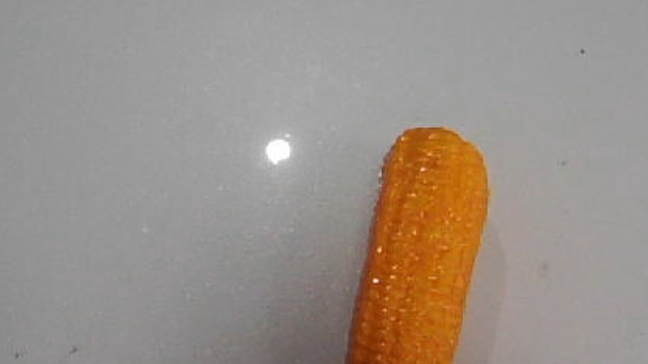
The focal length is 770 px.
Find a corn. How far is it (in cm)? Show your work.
Pixel: (430, 213)
Edges: (366, 260), (468, 280)
Span in pixels = sqrt((468 - 366)^2 + (280 - 260)^2) = 104 px
Physical span: about 4.0 cm
Depth = focal length * physical span / span in pixels = 770 * 4.0 / 104 = 29.6 cm
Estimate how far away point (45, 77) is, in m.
0.38
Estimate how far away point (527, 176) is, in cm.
34.8
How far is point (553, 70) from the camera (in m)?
0.37
